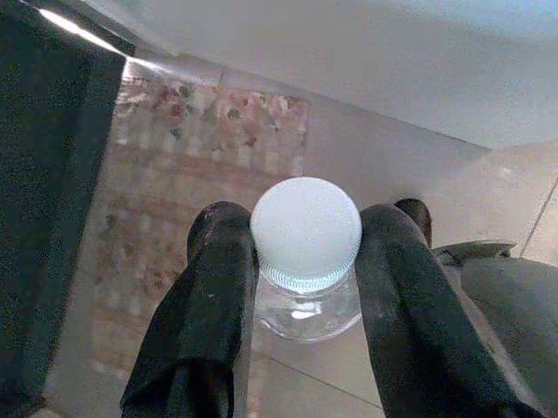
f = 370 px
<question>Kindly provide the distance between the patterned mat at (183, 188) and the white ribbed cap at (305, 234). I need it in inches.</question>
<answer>25.2 inches</answer>
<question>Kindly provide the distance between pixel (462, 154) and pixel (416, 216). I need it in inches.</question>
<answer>4.9 inches</answer>
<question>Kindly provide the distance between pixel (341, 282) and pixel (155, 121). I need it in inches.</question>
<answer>26.8 inches</answer>
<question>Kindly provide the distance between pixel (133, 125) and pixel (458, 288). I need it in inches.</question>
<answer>29.1 inches</answer>
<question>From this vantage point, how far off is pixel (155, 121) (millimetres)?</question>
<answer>696 millimetres</answer>
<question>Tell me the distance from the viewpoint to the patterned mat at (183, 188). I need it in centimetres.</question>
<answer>69.8 centimetres</answer>
